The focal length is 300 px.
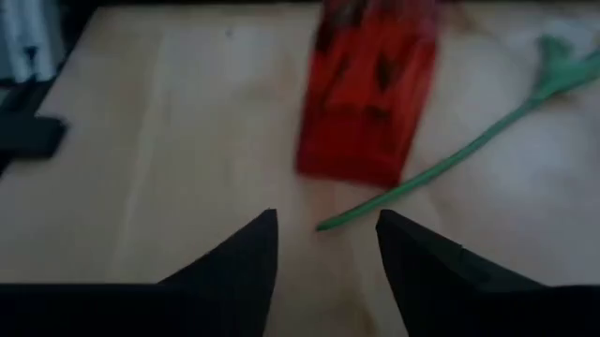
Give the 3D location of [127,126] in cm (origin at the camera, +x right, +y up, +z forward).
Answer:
(-9.4, 2.3, 16.3)

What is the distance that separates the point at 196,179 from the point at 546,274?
0.155 metres

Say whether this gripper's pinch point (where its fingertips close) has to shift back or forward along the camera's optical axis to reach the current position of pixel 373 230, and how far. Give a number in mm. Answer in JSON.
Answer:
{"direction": "forward", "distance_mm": 22}

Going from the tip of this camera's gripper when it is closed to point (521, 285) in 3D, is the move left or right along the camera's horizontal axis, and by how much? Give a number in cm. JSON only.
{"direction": "right", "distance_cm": 3.0}

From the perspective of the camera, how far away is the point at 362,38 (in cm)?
10.4

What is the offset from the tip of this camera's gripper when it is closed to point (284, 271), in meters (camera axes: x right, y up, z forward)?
(-0.018, -0.021, 0.008)

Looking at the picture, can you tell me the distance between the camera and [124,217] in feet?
0.420

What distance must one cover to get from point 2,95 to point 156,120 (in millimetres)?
90

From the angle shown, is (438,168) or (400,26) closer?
(400,26)

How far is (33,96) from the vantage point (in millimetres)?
173

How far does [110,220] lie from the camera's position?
0.416 ft

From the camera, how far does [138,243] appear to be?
0.121 meters

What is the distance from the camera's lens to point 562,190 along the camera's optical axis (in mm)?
151

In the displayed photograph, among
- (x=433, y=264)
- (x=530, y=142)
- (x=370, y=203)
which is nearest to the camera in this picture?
(x=433, y=264)

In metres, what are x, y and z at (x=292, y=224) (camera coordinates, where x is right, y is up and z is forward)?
(-0.004, -0.023, 0.131)

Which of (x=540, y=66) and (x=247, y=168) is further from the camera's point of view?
(x=540, y=66)

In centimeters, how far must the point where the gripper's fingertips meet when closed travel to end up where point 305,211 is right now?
2.8

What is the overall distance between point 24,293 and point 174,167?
117 millimetres

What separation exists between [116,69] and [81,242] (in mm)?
125

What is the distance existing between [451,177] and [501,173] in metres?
0.028

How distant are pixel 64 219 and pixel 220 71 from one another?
0.122 m

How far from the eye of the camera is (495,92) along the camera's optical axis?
0.203 meters

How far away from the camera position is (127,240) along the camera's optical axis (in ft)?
0.399

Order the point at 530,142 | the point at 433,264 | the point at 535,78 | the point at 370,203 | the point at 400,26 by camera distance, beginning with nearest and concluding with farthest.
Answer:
the point at 433,264 → the point at 400,26 → the point at 370,203 → the point at 530,142 → the point at 535,78

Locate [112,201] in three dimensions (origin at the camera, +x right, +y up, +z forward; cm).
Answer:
(-8.3, -1.4, 13.3)

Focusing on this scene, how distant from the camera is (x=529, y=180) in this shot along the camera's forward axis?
6.09 inches

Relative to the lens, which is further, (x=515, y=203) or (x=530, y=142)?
(x=530, y=142)
